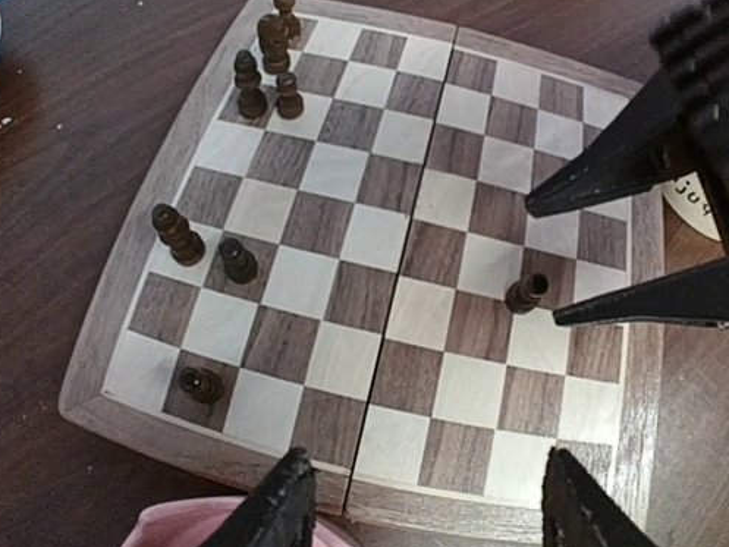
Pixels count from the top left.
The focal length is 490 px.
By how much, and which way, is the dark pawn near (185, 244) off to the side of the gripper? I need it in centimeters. left: 11.1 cm
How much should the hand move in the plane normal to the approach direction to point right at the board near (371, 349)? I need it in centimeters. left: 2.6 cm, then down: 5.4 cm
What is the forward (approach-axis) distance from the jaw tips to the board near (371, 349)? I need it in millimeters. 106 mm
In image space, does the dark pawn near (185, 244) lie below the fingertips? nope
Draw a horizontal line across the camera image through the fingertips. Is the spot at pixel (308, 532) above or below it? below
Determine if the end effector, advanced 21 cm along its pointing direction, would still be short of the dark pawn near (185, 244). nope
